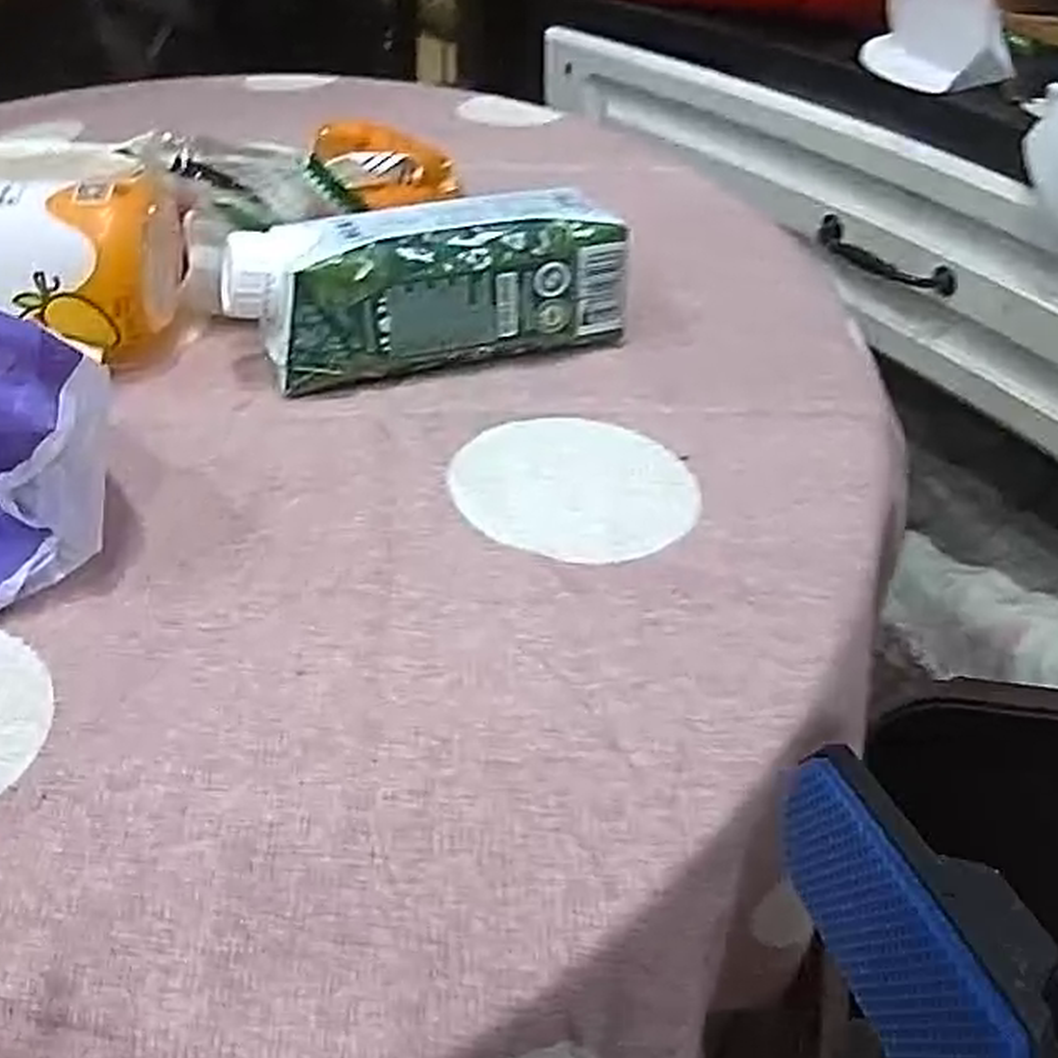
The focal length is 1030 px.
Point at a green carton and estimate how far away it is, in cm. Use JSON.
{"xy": [449, 289], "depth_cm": 32.2}
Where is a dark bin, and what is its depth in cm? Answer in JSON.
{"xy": [1057, 835], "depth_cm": 41.8}
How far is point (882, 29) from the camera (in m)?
0.65
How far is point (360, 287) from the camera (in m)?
0.32
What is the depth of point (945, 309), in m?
0.57
